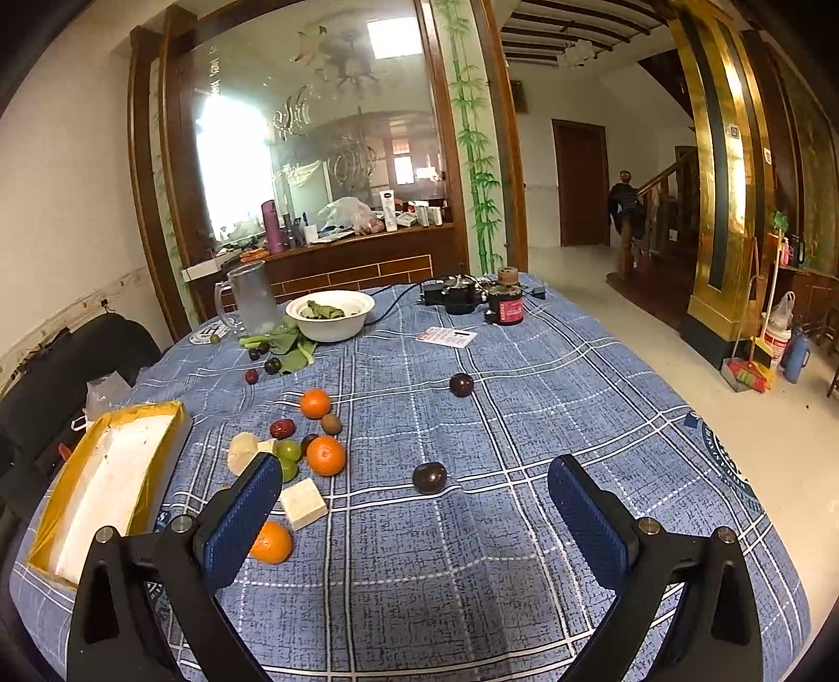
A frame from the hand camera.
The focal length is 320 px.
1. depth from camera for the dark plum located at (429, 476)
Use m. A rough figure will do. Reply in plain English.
The dark plum located at (429, 476) is at a depth of 0.24 meters.
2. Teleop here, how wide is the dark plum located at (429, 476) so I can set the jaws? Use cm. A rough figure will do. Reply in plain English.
To fit around the dark plum located at (429, 476), the fingers should spread 3 centimeters.
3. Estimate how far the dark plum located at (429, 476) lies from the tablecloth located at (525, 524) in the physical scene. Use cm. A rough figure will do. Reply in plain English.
The dark plum located at (429, 476) lies at a distance from the tablecloth located at (525, 524) of about 8 centimeters.
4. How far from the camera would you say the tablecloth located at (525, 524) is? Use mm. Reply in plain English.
The camera is separated from the tablecloth located at (525, 524) by 206 millimeters.
